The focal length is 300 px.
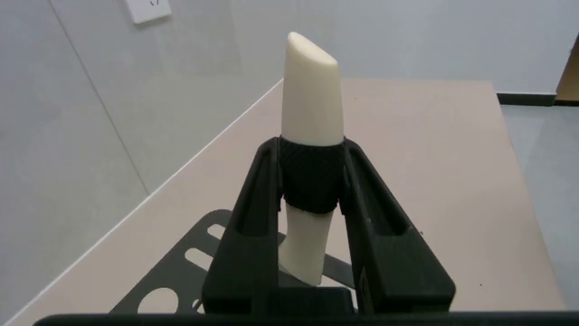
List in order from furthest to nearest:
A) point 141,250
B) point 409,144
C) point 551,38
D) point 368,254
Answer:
point 551,38, point 409,144, point 141,250, point 368,254

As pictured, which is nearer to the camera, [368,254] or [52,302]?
[368,254]

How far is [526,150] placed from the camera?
154.5cm

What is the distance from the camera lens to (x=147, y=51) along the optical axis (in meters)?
0.456

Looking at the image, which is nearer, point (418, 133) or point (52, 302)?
point (52, 302)

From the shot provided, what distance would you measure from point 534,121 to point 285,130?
7.454ft

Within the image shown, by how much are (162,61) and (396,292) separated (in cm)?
51.9

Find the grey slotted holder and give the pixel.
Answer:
(181, 272)

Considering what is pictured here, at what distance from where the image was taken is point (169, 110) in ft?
1.697

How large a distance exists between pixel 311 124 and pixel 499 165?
0.509 meters

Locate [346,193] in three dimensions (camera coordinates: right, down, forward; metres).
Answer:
(0.020, 0.008, 0.100)

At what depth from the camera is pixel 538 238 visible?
0.357 m

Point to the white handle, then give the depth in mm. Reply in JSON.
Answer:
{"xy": [310, 81], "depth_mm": 95}

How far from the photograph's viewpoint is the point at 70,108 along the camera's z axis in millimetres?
370

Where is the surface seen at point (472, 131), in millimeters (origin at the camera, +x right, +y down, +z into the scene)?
(361, -72, 570)

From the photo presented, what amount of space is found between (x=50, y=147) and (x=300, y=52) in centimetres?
39.3

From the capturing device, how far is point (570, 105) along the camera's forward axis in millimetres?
1919

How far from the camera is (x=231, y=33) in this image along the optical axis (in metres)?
0.641

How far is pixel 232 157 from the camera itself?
61.6 centimetres
